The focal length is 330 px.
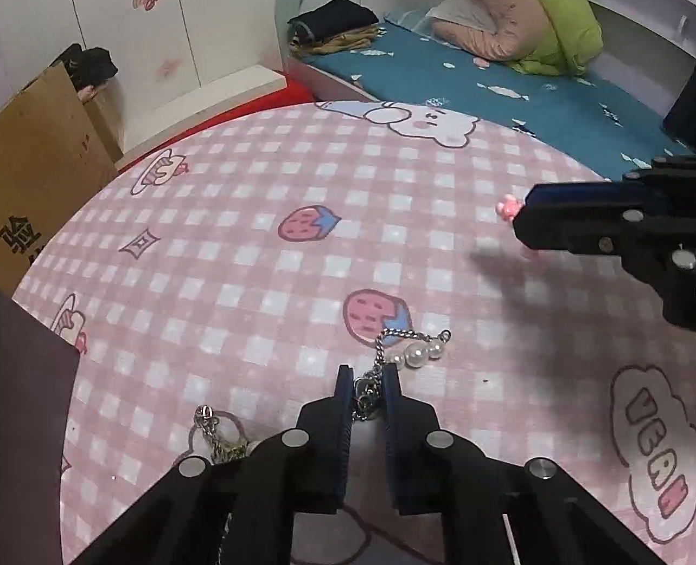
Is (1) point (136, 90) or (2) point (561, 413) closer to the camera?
(2) point (561, 413)

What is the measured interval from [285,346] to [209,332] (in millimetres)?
39

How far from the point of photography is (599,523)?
0.04m

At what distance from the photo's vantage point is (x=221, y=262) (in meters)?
0.17

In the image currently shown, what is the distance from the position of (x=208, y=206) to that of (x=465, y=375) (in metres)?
0.17

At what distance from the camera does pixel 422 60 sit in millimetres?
988

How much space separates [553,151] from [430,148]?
0.10m

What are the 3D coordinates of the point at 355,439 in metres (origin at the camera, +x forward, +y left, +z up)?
(0.116, -0.002, -0.058)

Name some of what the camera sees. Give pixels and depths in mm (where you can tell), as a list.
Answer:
- pink checked table (477, 200): 178 mm
- gray box (16, 416)
- pearl chain (412, 354)

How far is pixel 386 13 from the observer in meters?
1.26

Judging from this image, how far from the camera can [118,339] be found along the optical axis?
148 millimetres

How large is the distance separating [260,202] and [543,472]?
0.19 m

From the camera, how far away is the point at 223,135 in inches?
9.60

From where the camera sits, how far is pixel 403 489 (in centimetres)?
6.6

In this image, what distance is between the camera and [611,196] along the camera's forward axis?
90 millimetres

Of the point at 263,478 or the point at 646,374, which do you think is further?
the point at 646,374

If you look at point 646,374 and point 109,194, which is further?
point 109,194

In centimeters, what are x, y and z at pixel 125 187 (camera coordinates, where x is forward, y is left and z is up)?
(22.4, 18.4, 7.8)
